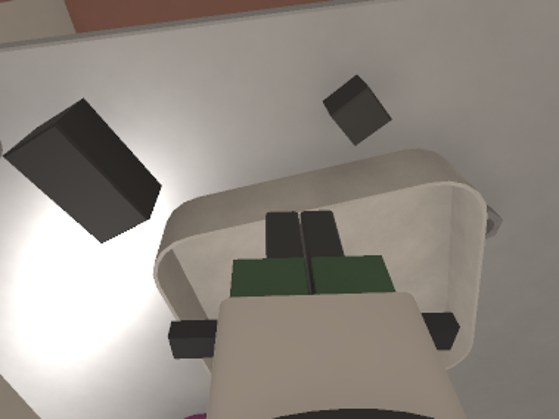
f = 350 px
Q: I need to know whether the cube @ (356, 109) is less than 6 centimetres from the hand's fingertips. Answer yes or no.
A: no
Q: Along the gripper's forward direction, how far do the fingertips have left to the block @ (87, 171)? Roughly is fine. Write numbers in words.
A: eight centimetres
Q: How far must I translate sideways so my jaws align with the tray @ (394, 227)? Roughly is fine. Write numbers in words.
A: eleven centimetres right
